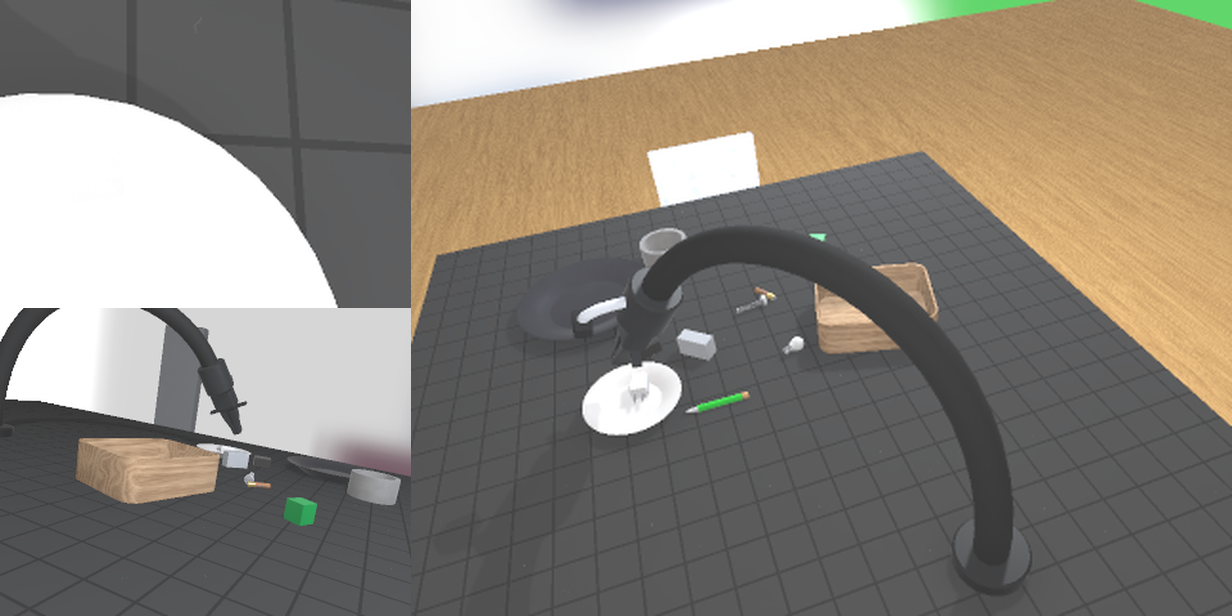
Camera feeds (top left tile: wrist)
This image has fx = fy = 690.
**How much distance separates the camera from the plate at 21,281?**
About 17.2 cm.

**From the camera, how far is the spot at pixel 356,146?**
About 21.8 cm.

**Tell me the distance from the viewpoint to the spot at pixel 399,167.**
About 22.2 cm.

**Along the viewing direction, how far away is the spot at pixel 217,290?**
About 18.5 cm.

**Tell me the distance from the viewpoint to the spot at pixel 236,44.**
About 21.1 cm.

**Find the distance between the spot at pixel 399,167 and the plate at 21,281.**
About 12.1 cm.

